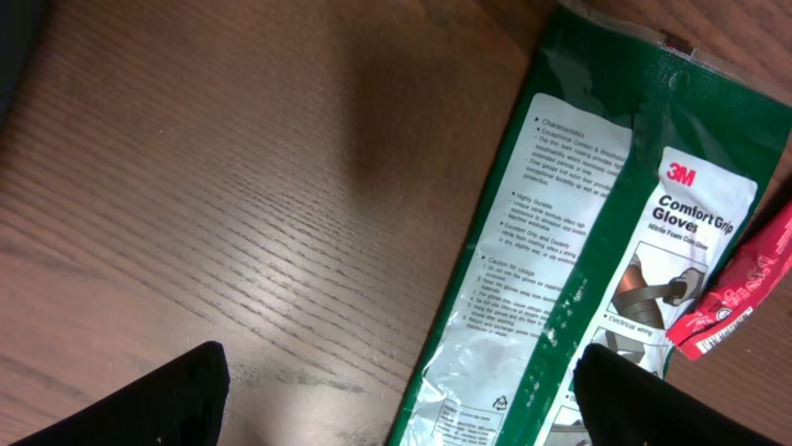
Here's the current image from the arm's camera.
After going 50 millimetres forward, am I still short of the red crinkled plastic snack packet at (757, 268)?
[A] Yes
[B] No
A
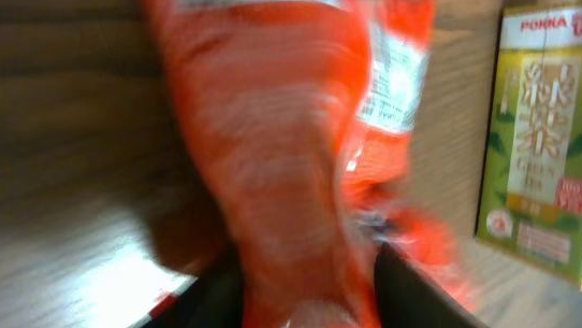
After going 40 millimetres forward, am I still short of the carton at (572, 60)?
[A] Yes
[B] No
A
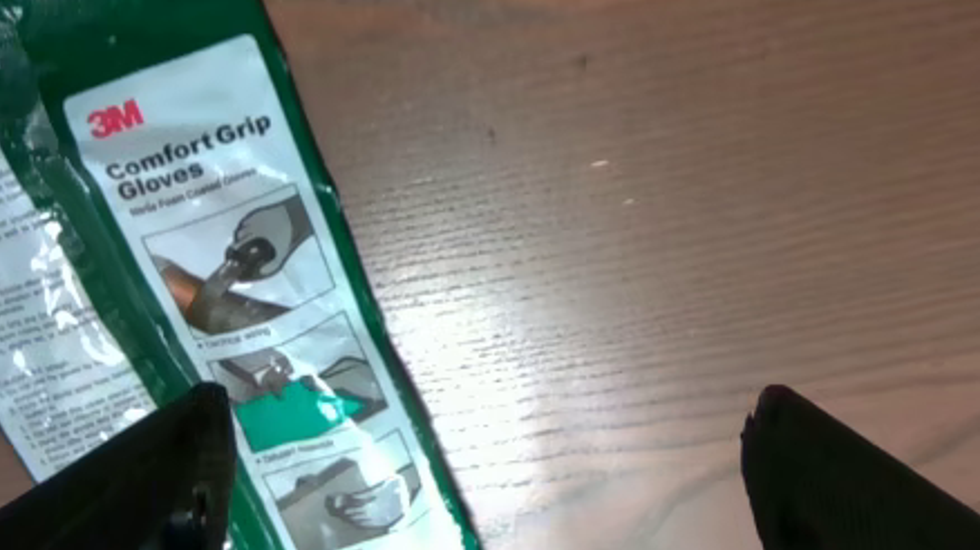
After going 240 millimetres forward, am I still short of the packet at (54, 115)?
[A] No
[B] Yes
A
